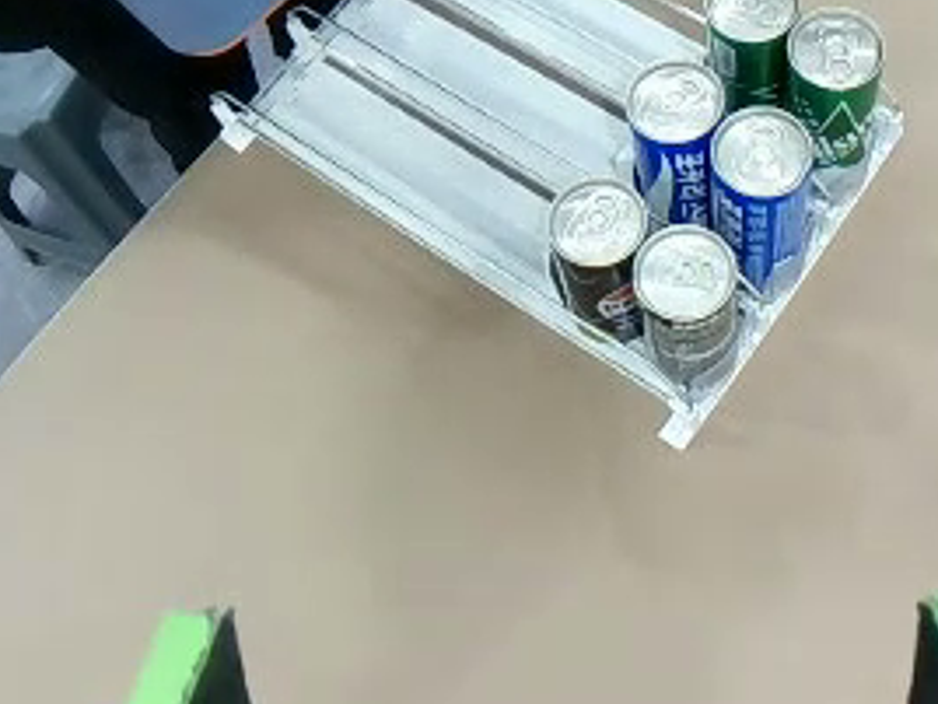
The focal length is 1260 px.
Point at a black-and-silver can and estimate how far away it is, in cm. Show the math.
Position in the image: (684, 274)
Opposite edges: (642, 306), (736, 306)
Size in pixels = 736 - 642 = 94 px
Actual size ≈ 4.7 cm
Depth = focal length × actual size / size in pixels = 1260 × 4.7 / 94 = 63.0 cm
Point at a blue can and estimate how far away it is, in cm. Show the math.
Position in the image: (761, 152)
Opposite edges: (715, 201), (806, 201)
Size in pixels = 806 - 715 = 91 px
Actual size ≈ 4.6 cm
Depth = focal length × actual size / size in pixels = 1260 × 4.6 / 91 = 63.7 cm
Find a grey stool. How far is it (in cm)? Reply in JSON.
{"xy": [5, 117], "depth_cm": 145.5}
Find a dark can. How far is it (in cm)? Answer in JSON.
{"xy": [596, 225], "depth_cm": 64.1}
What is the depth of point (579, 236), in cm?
64.0
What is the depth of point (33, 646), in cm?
70.1
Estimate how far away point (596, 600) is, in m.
0.683
